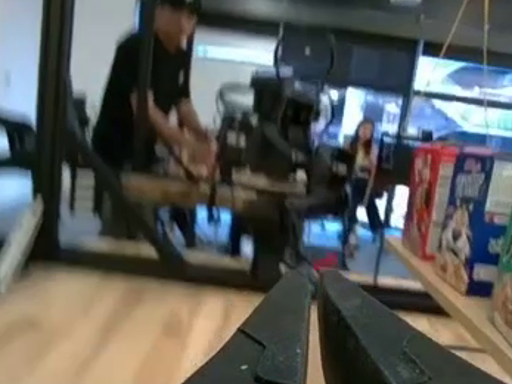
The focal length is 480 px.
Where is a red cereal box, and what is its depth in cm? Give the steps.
Position in the image: (434, 157)
Endpoints: (414, 252), (438, 144)
Size in the image = √((438 - 414)² + (252 - 144)²) = 111 px
True size ≈ 12.1 cm
Distance from the camera = focal length · true size / size in the image = 480 · 12.1 / 111 = 52.3 cm
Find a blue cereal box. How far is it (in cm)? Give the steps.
Position in the image: (487, 173)
Endpoints: (458, 290), (492, 151)
Size in the image = √((492 - 458)² + (290 - 151)²) = 143 px
True size ≈ 12.1 cm
Distance from the camera = focal length · true size / size in the image = 480 · 12.1 / 143 = 40.6 cm
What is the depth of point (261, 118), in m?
0.624
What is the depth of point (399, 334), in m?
0.073
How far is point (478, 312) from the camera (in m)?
0.370
